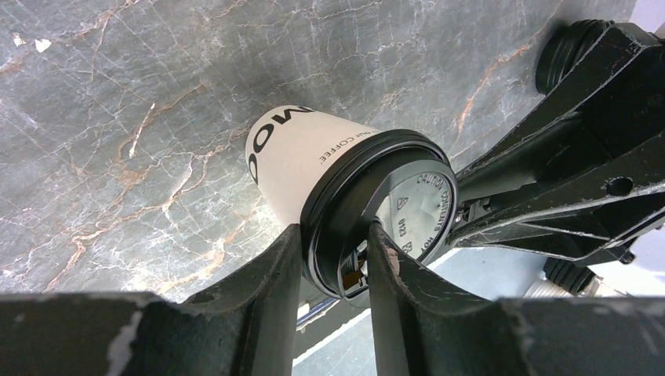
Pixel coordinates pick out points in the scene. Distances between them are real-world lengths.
Euclidean distance the spot at (84, 265) to the spot at (382, 213)	18.2 cm
Euclidean distance the spot at (339, 86) to the spot at (214, 113)	9.0 cm
Euclidean distance the spot at (445, 305) to the spot at (297, 191)	9.4 cm
closer: the spot at (214, 113) or the spot at (382, 213)	The spot at (382, 213)
depth reading for the spot at (84, 265)	19.9 cm
more distant of the spot at (339, 86) / the spot at (445, 305)	The spot at (339, 86)
